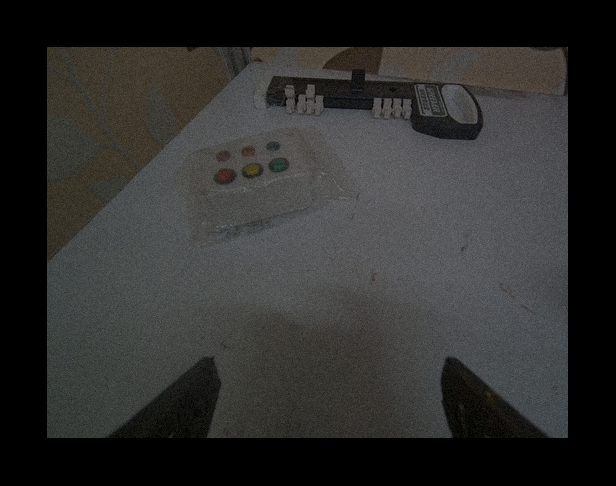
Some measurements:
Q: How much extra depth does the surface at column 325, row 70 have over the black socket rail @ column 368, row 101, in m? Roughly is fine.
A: About 0.10 m.
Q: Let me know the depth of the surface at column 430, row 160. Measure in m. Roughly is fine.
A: I'd say 0.23 m.
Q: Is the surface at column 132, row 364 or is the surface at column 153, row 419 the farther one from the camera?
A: The surface at column 132, row 364, by depth.
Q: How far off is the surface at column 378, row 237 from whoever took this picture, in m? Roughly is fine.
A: I'd estimate 0.19 m.
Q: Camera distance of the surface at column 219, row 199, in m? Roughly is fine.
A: Roughly 0.18 m.
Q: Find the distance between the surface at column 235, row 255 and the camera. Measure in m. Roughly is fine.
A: Approximately 0.19 m.
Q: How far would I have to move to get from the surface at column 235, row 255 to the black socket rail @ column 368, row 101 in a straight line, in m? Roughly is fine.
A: 0.24 m
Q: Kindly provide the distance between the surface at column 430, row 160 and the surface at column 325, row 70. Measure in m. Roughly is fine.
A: 0.25 m
